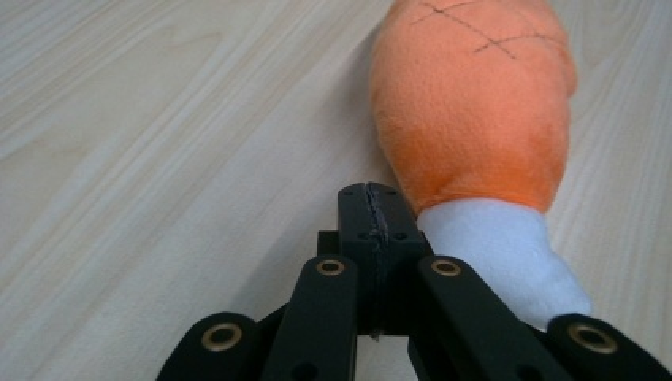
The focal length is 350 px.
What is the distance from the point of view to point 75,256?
123 millimetres

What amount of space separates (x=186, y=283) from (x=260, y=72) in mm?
99

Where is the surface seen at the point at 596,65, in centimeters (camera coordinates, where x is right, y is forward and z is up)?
(13.9, 18.3, 6.7)

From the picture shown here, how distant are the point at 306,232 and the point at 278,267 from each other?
1.7cm

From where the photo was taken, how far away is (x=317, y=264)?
0.242ft

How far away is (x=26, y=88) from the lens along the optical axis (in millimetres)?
148

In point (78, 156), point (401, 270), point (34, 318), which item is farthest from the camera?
point (78, 156)

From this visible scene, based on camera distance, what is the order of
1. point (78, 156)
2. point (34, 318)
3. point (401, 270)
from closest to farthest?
point (401, 270)
point (34, 318)
point (78, 156)

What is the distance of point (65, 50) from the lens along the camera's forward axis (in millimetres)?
157

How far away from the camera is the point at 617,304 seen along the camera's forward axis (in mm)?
133

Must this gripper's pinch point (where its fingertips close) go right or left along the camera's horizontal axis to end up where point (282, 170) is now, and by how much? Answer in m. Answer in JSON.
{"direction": "left", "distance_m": 0.032}

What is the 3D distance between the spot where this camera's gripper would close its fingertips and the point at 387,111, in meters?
0.04

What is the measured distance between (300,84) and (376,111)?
5.0 cm

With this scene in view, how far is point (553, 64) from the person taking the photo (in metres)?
0.11

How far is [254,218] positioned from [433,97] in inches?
3.10

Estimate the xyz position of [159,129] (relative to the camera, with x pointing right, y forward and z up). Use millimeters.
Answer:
(-75, 146, 26)

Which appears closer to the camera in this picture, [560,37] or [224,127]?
[560,37]

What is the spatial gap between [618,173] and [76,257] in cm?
22.8

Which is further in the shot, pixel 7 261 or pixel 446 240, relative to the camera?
pixel 7 261

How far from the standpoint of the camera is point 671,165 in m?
0.16

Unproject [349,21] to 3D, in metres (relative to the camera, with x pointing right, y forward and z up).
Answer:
(0.007, 0.180, 0.089)

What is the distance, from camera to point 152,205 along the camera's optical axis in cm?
13.3

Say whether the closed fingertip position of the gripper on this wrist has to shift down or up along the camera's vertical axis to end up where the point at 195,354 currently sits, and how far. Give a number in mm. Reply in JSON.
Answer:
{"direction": "down", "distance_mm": 18}

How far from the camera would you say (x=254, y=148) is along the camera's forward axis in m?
0.15

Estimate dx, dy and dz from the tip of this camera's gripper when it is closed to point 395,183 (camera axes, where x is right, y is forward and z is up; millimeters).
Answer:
(15, 32, 11)

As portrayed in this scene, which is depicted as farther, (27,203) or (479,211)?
(27,203)

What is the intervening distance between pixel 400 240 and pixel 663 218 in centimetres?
14.8
